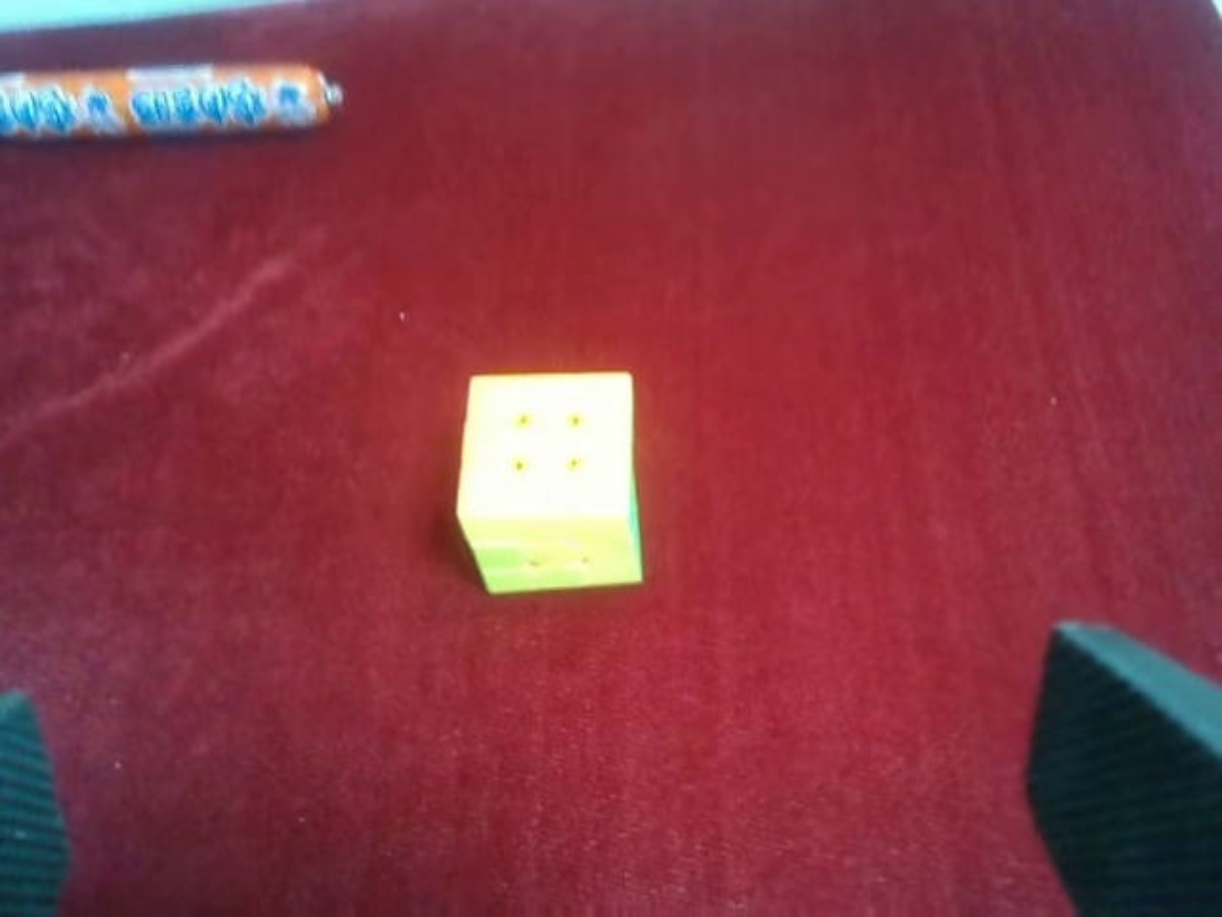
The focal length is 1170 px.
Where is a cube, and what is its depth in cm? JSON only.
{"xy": [545, 482], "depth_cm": 36.7}
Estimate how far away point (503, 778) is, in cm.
37.7
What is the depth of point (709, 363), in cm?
46.5
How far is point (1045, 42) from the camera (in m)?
0.567
